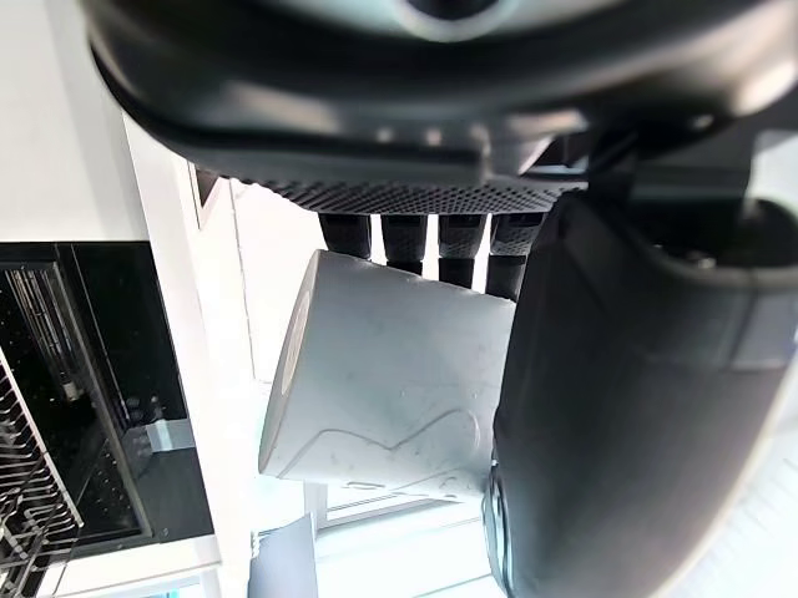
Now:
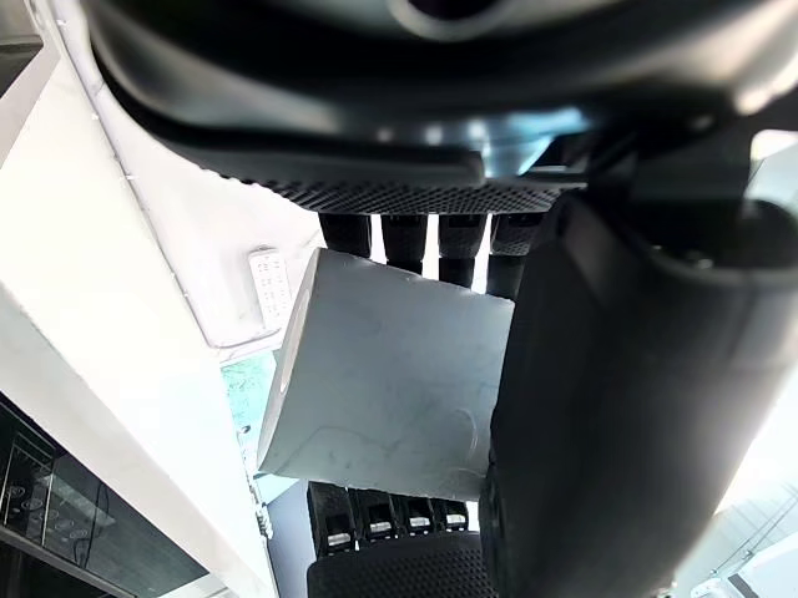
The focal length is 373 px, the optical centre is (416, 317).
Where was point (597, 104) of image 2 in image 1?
on the gripper
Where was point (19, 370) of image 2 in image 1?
[172, 317]
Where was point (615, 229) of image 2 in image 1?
on the gripper
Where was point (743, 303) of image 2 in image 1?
on the gripper
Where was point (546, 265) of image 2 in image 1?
on the gripper
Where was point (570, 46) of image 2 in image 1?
on the gripper
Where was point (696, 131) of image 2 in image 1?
on the gripper
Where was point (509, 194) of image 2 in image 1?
on the gripper
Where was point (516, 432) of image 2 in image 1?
on the gripper
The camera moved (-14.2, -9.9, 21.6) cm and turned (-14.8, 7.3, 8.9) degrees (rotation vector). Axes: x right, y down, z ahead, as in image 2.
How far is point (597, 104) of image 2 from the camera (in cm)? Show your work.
In image 1: it moves with the camera, so can't triangulate
Estimated depth ≈ 4.7 cm
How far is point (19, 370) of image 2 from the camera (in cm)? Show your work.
In image 1: (172, 317)
Lens distortion: small
Corrected for the turn = (172, 317) rotated by (14.8, -7.3, -8.9) degrees = (87, 261)
Shift in y = 261 - 370 = -109 px
Pixels from centre = 261 - 317 = -56 px
Depth = (focal length × move down - pixels from centre × move ahead) / shift = (373 × (-9.9) - (-56) × 21.6) / (-109) = (-3692.7 - (-1209.6)) / (-109) = -2483.1 / (-109) = 22.8 cm
